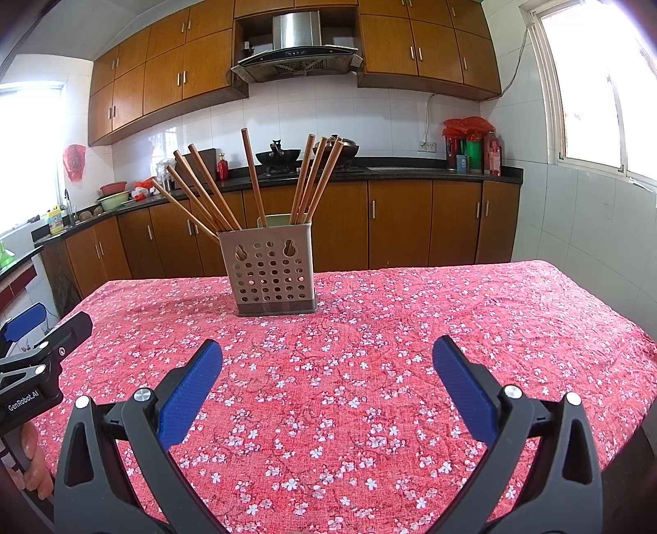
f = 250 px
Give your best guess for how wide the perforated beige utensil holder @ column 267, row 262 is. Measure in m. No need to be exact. Close to 0.13 m.
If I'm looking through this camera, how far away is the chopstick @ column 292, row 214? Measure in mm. It's roughly 319 mm from the lens.
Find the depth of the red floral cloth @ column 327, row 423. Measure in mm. It's 207 mm away.
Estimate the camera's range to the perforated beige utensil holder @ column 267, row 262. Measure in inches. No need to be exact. About 14 in.
